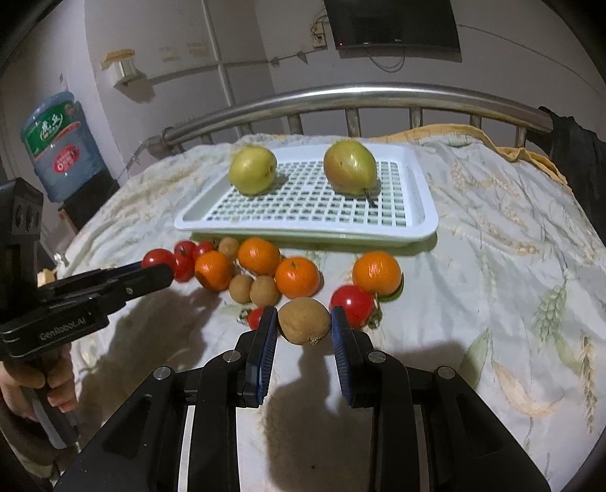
Q: what is distance of the surface at <282, 376> to the camera
A: 14.7 cm
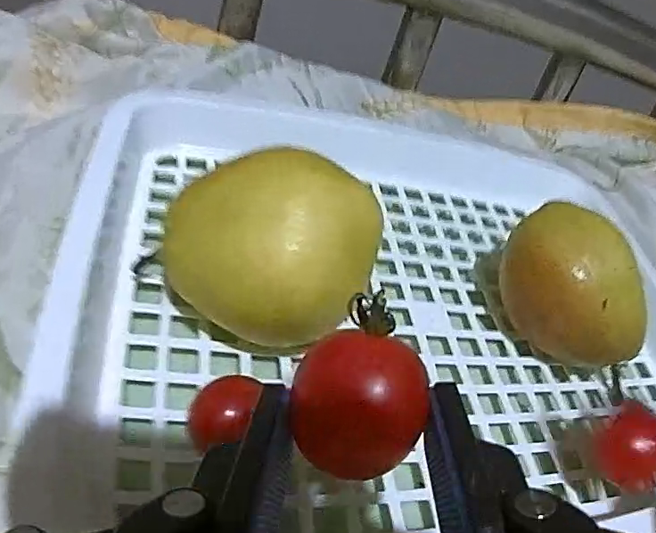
Q: what is distance of the surface at <72, 393> to the camera
A: 15.4 cm
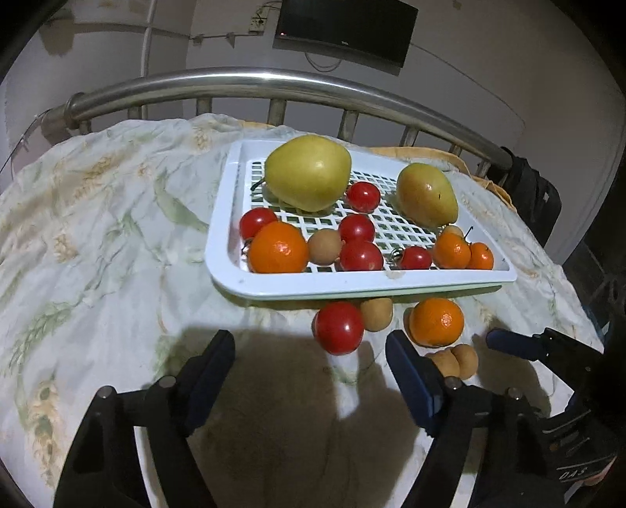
Q: what is distance of the surface at <257, 389> to the camera
A: 11.3 cm
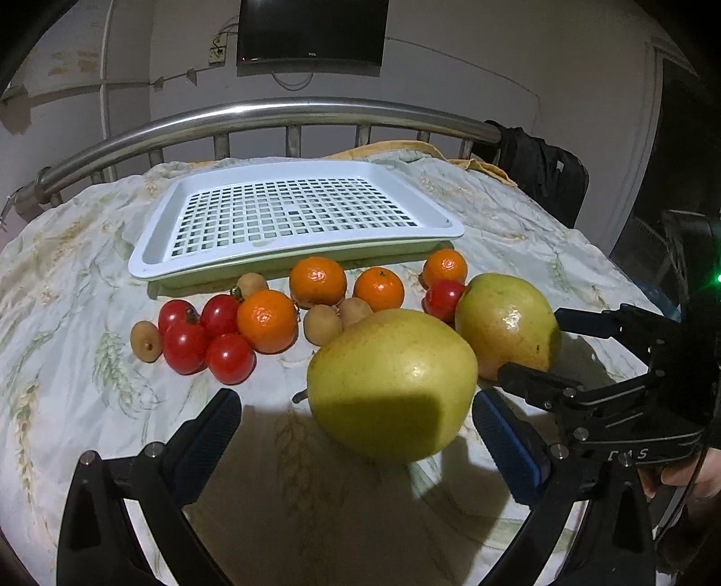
Q: what is distance of the surface at <227, 278> to the camera
A: 20.5 cm
